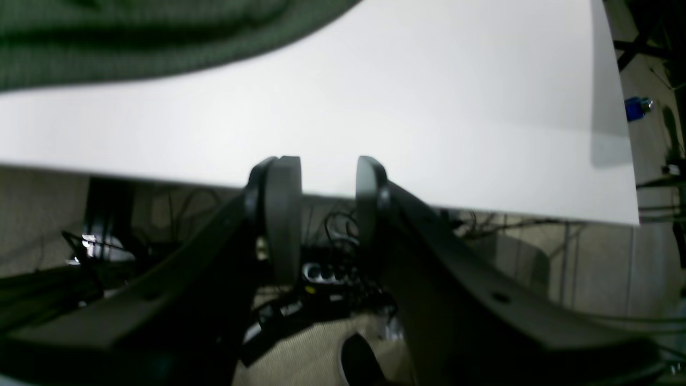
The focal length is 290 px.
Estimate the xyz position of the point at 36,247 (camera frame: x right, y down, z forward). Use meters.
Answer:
(-0.759, 0.134, 0.716)

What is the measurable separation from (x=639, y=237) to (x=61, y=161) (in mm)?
2466

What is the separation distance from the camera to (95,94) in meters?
0.134

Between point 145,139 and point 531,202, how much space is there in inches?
10.77

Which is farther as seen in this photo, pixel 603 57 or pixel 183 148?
pixel 603 57

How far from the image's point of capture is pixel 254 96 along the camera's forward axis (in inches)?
6.43

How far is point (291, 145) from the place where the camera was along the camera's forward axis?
168 millimetres

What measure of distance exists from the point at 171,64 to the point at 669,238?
282.5 cm

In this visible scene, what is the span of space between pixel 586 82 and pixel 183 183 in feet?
1.250

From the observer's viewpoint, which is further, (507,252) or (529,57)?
(507,252)

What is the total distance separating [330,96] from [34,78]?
139 millimetres

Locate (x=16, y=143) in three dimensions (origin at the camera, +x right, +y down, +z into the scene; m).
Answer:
(-0.137, -0.021, 0.121)

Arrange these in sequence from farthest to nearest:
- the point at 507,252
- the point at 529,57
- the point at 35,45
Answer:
the point at 507,252
the point at 529,57
the point at 35,45

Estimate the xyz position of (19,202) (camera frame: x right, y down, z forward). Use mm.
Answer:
(-801, 22, 714)

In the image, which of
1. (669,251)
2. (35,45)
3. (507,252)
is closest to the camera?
(35,45)

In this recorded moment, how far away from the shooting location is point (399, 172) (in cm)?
19.6

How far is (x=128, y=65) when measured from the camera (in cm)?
14.0

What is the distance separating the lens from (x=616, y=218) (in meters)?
0.282

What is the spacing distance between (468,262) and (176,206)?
3.077 feet

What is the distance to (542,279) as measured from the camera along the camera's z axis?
131.8 cm

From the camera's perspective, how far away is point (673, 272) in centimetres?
184.2

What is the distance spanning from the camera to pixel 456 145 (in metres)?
0.219

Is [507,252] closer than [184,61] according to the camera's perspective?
No
